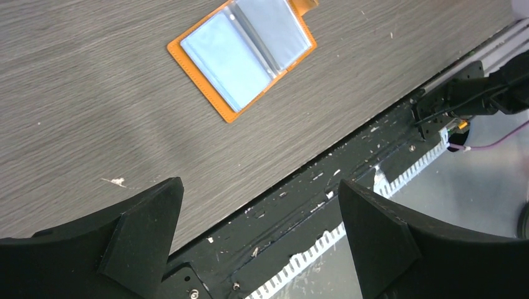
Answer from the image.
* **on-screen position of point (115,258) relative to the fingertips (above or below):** below
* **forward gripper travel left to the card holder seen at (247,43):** 8.1 inches
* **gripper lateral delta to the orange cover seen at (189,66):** left by 3.0 inches
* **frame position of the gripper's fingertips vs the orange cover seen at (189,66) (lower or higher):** lower
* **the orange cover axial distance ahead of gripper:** 6.7 inches
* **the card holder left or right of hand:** left
